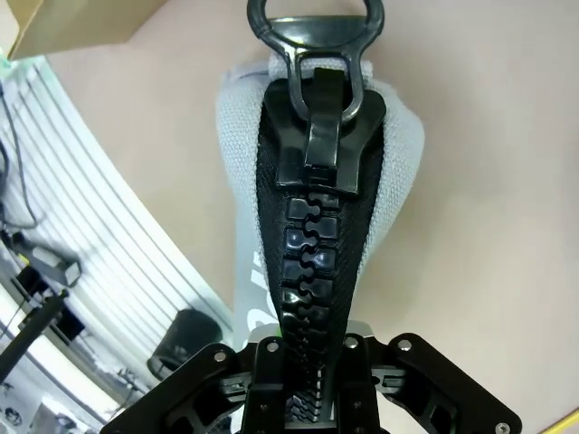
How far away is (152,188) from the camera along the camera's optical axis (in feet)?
0.679

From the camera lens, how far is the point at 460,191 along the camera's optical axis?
0.167 m

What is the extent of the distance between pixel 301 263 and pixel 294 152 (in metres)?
0.030

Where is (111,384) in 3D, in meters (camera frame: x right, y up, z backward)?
(-0.384, -0.348, -0.579)

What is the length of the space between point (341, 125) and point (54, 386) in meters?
0.903

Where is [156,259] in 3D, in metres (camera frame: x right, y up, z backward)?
(-0.187, -0.052, -0.435)

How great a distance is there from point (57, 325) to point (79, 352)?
7.4 centimetres

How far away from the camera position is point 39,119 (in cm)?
36.2

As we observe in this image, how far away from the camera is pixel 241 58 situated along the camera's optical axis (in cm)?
15.6

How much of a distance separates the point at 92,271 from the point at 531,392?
2.080 ft

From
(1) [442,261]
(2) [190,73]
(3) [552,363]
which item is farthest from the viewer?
(3) [552,363]

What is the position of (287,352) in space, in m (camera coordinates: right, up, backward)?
(-0.001, -0.040, -0.098)

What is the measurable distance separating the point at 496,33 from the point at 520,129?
0.053 m

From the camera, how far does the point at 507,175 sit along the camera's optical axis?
0.513 ft

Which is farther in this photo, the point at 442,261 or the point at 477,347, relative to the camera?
the point at 477,347

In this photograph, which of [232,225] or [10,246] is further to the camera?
[10,246]

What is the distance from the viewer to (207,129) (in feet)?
0.590

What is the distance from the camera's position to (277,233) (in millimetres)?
90

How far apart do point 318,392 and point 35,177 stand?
0.537m

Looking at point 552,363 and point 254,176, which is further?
point 552,363

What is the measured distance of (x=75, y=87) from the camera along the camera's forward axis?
0.180 meters

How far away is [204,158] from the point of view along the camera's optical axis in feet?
0.620

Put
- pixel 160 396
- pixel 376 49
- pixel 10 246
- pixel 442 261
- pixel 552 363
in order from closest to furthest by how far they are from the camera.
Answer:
pixel 160 396
pixel 376 49
pixel 442 261
pixel 552 363
pixel 10 246
